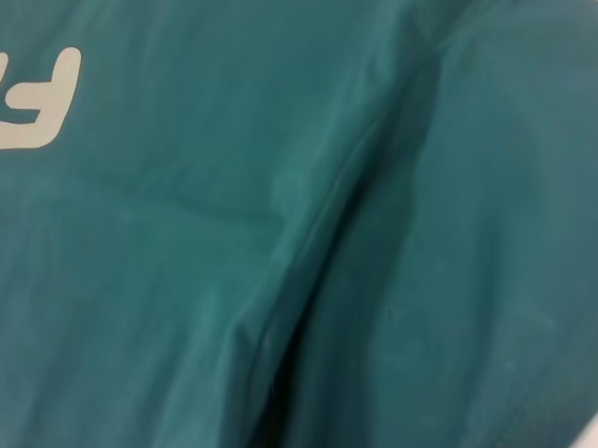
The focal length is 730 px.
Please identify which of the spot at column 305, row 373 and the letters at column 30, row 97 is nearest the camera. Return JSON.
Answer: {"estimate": "spot at column 305, row 373"}
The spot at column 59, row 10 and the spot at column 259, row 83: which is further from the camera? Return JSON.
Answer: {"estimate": "spot at column 59, row 10"}
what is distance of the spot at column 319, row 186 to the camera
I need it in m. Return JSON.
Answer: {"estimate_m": 0.247}
